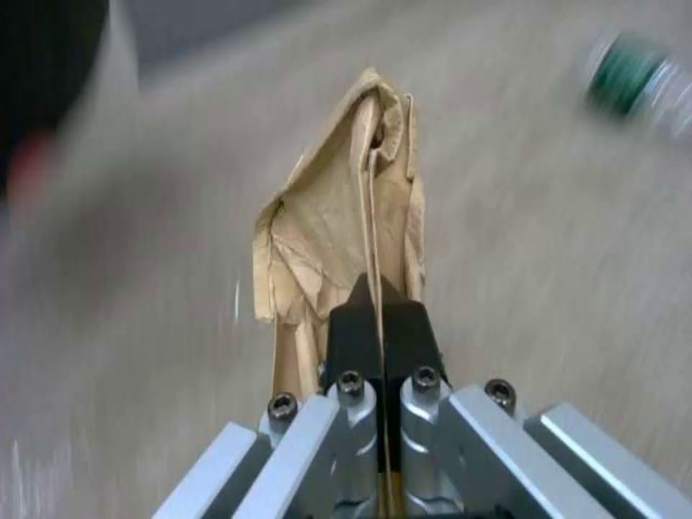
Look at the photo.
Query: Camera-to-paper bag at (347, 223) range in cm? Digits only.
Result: 15.5
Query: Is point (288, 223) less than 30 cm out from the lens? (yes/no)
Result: yes
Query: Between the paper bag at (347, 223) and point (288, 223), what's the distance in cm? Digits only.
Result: 3.0
